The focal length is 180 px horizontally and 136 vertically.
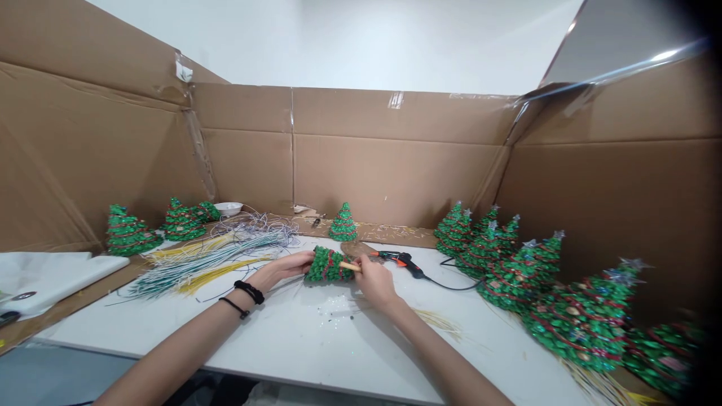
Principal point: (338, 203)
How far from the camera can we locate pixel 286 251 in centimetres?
52.3

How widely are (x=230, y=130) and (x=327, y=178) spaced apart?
40.9cm

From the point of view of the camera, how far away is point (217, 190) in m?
0.791

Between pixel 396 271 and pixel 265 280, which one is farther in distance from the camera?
pixel 396 271

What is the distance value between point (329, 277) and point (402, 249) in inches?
12.14

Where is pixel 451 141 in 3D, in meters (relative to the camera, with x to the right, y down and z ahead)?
(0.379, -0.278, 0.602)

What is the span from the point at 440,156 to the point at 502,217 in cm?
40.9

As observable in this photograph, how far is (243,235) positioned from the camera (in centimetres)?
58.2

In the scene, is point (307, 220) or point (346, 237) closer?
point (346, 237)

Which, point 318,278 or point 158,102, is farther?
point 158,102

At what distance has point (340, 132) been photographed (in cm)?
62.6

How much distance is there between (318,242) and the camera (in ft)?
1.984

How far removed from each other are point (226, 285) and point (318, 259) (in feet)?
0.746

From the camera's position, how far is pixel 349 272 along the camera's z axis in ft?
1.342

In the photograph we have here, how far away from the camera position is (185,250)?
0.475 m

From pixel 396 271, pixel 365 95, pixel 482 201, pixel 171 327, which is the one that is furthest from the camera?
pixel 482 201

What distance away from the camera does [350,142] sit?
64.2 cm

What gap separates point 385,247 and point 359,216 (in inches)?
8.81

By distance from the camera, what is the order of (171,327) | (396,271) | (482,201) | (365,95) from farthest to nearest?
(482,201), (365,95), (396,271), (171,327)

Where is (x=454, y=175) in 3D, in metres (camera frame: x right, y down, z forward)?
(0.427, -0.139, 0.662)

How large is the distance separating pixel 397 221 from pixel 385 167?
31.8 cm

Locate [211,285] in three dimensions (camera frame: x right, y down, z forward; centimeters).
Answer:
(-28.2, 24.1, 39.7)

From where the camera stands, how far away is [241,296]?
308 mm
